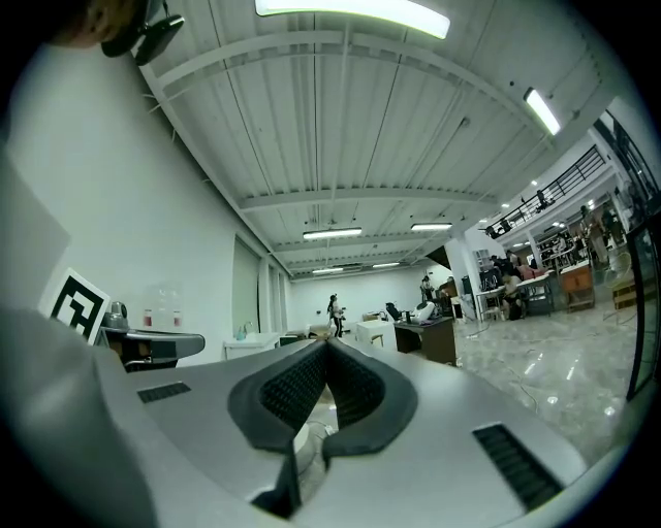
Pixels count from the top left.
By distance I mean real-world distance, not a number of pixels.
Q: Quick check: how far is the spot at pixel [234, 207] from the spot at pixel [238, 205]?
A: 6 centimeters
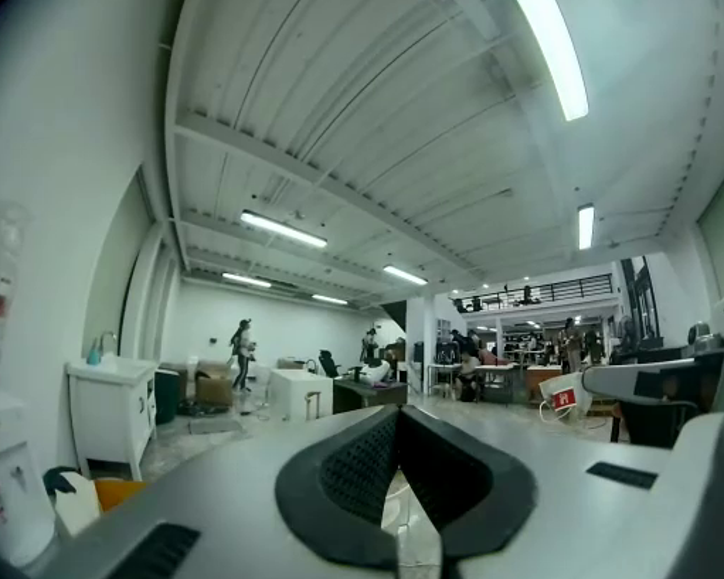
Q: Quick check: how far is the spot at pixel [310, 279] from the spot at pixel [447, 303]?
A: 375 centimeters
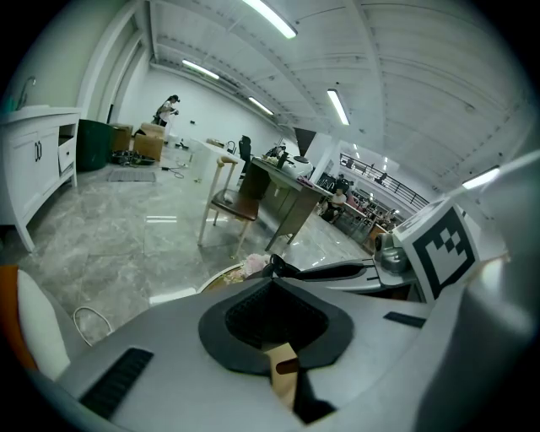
Q: Quick check: how far is the spot at pixel [281, 133] from the spot at pixel [169, 232]?
A: 584 centimeters
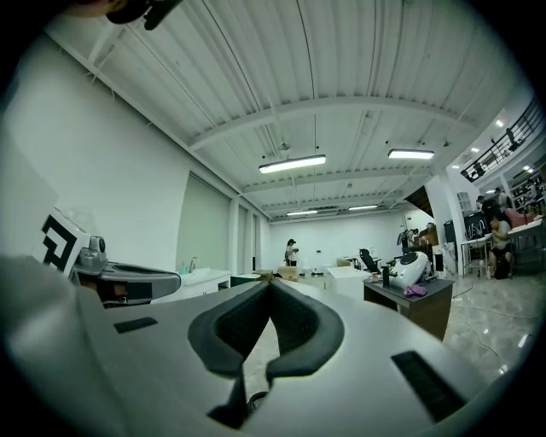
Q: Quick check: how far is the spot at pixel [198, 144] from the spot at pixel [367, 235]?
A: 558 centimeters
